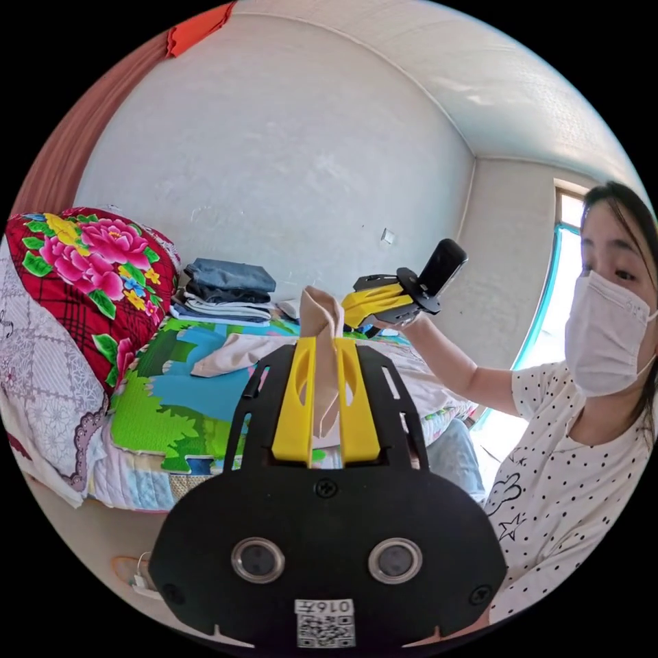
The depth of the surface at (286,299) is 1.5m.
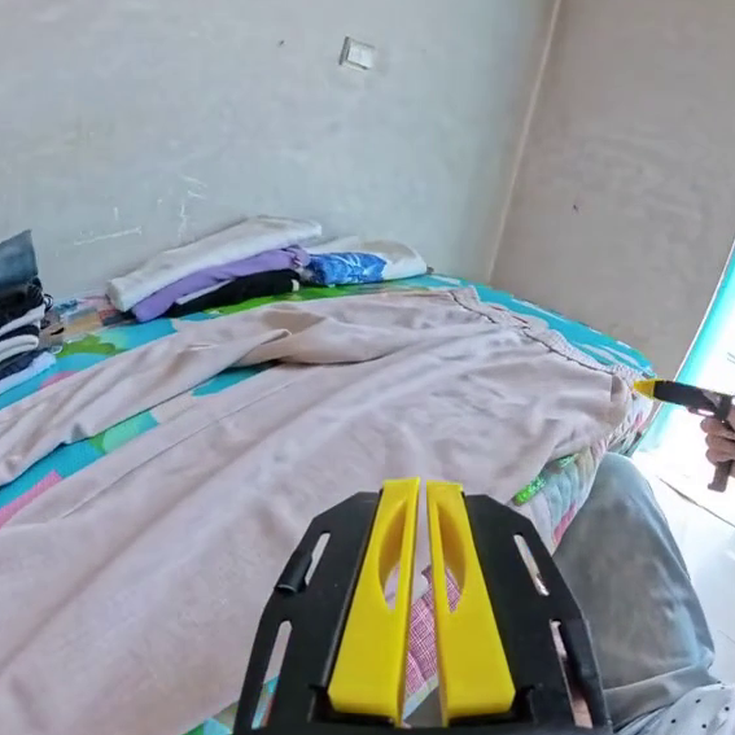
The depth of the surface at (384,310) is 0.7m.
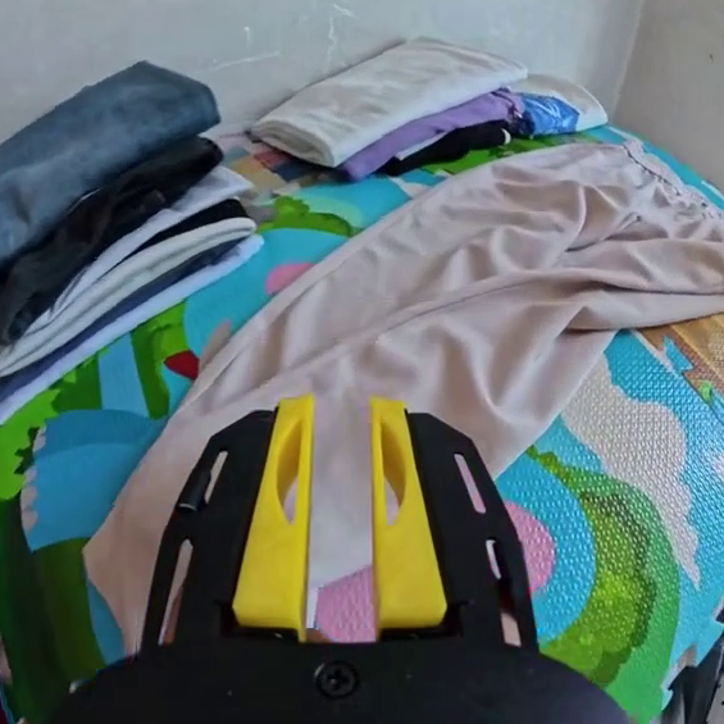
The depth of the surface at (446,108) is 0.6m.
